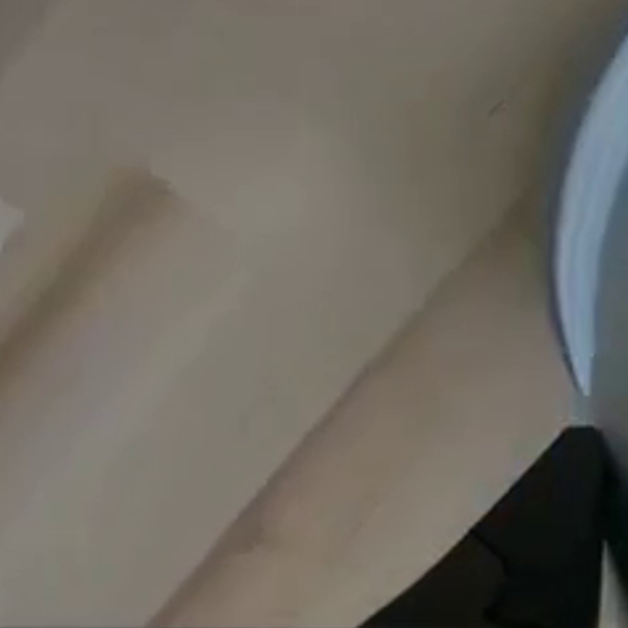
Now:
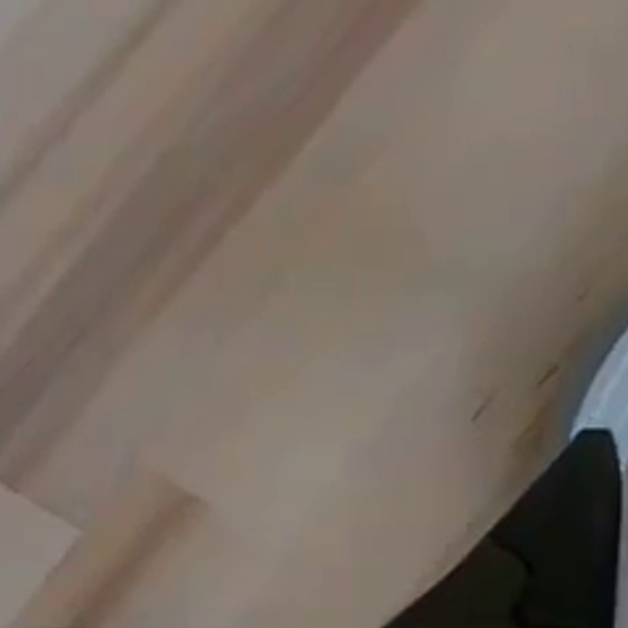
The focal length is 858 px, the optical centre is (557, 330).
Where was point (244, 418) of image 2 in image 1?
[222, 88]
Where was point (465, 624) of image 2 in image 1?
on the gripper
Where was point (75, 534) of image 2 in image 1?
[18, 216]
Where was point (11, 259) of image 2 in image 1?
out of view
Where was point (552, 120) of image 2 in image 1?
out of view
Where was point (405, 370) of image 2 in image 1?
[418, 46]
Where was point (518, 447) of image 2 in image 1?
[543, 153]
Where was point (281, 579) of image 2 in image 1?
[266, 287]
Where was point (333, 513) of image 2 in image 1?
[328, 214]
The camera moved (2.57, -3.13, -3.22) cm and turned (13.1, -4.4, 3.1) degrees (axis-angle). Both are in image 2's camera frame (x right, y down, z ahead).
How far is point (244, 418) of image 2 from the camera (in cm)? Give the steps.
In image 1: (222, 88)
Lens distortion: small
With the camera's turn undone = (222, 88) rotated by (-13.1, 4.4, -3.1) degrees = (299, 309)
Parallax in y = 309 − 418 = -109 px
Pixels from centre = 309 − 330 = -21 px
Depth = (focal length × move down − pixels from centre × move ahead) ÷ parallax = (858 × (-3.13) − (-21) × (-3.22)) ÷ (-109) = (-2685.54 − 67.62) ÷ (-109) = -2753.16 ÷ (-109) = 25.3 cm
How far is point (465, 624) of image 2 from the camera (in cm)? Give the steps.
In image 1: it moves with the camera, so can't triangulate
Depth ≈ 6.0 cm
